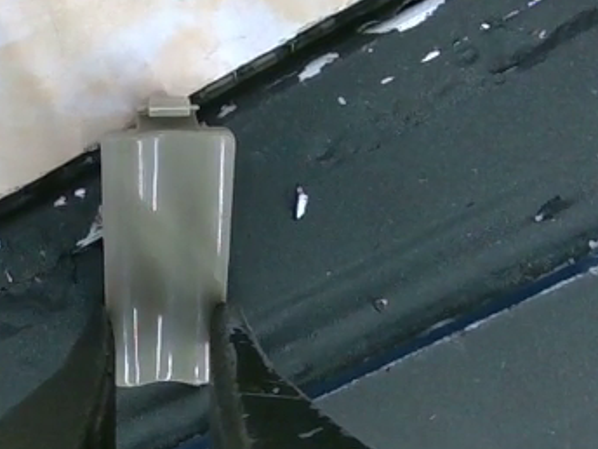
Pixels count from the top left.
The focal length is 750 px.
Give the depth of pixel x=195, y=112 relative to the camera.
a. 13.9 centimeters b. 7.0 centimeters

a. 13.9 centimeters

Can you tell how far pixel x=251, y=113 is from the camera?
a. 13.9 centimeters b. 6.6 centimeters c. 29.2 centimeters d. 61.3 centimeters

a. 13.9 centimeters

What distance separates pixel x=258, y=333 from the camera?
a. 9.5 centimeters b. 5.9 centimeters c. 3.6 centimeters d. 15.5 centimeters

d. 15.5 centimeters

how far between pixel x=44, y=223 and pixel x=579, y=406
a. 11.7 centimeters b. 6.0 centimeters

a. 11.7 centimeters

